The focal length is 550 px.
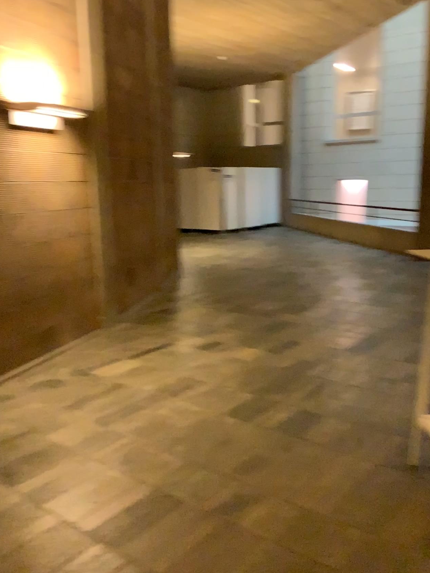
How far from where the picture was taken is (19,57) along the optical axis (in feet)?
14.1

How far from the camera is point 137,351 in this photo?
496 cm

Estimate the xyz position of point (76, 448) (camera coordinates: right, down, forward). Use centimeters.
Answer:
(-82, 96, 324)

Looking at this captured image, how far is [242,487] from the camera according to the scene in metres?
2.79

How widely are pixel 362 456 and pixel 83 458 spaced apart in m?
1.58

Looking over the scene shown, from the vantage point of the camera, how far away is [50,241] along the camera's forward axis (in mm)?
4759

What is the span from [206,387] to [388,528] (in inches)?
75.6

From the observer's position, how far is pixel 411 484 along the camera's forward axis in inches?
110

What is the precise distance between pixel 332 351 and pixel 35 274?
2661 millimetres

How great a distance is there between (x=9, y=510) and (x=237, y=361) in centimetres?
239

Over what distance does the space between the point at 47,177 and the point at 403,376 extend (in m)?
3.37

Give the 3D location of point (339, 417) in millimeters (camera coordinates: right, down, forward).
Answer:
(816, 859, 3567)

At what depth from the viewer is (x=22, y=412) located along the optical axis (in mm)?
3757

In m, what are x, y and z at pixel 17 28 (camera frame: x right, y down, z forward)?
(-1.53, -2.00, 4.25)

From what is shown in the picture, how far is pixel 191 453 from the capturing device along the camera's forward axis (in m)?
3.14

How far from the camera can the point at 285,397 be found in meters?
3.92

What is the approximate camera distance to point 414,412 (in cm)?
335
